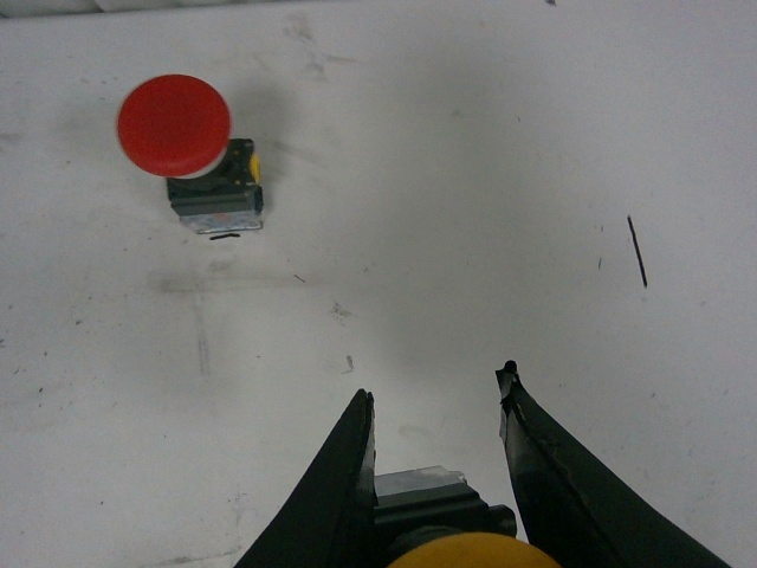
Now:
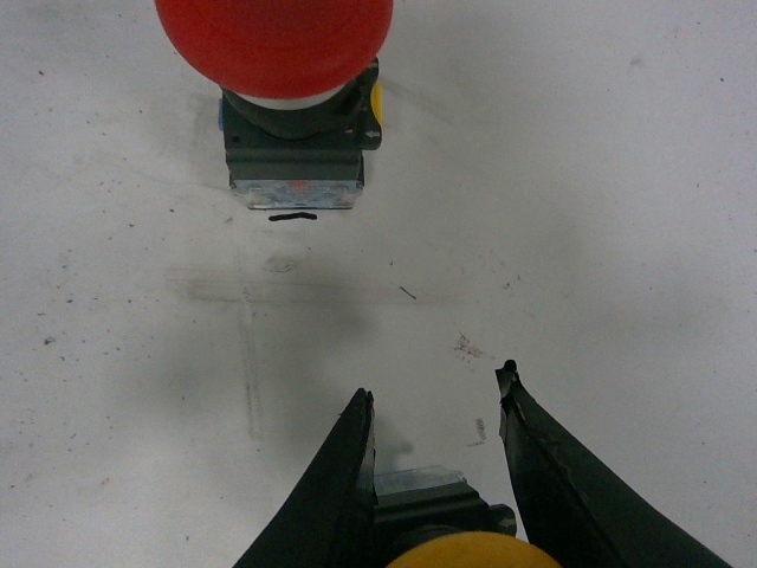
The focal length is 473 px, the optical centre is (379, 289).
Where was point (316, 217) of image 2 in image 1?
[239, 235]
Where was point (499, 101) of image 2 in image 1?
[359, 150]
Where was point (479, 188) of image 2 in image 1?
[346, 208]
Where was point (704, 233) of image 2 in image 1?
[505, 225]
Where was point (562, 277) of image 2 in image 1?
[404, 261]
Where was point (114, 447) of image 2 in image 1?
[119, 384]
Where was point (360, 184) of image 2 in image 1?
[257, 212]
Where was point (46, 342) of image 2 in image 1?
[77, 323]
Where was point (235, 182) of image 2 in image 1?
[182, 218]
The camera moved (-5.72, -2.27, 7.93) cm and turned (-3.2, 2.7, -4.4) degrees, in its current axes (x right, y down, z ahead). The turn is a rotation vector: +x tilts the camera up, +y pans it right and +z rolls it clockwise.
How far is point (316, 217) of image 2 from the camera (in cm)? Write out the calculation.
Same point in image 1: (239, 235)
Lens distortion: small
With the camera's turn undone = (239, 235) rotated by (3.2, -2.7, 4.4) degrees = (219, 195)
Shift in x = 219 − 316 = -97 px
Pixels from centre = 219 − 379 = -160 px
Depth = (focal length × move right − pixels from centre × move ahead) ÷ shift = (473 × (-5.72) − (-160) × 7.93) ÷ (-97) = (-2705.56 − (-1268.8)) ÷ (-97) = -1436.76 ÷ (-97) = 14.8 cm
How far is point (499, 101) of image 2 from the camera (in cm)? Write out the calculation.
Same point in image 1: (359, 150)
Lens distortion: small
With the camera's turn undone = (359, 150) rotated by (3.2, -2.7, 4.4) degrees = (348, 118)
Shift in x = 348 − 499 = -151 px
Pixels from centre = 348 − 379 = -31 px
Depth = (focal length × move right − pixels from centre × move ahead) ÷ shift = (473 × (-5.72) − (-31) × 7.93) ÷ (-151) = (-2705.56 − (-245.83)) ÷ (-151) = -2459.73 ÷ (-151) = 16.3 cm
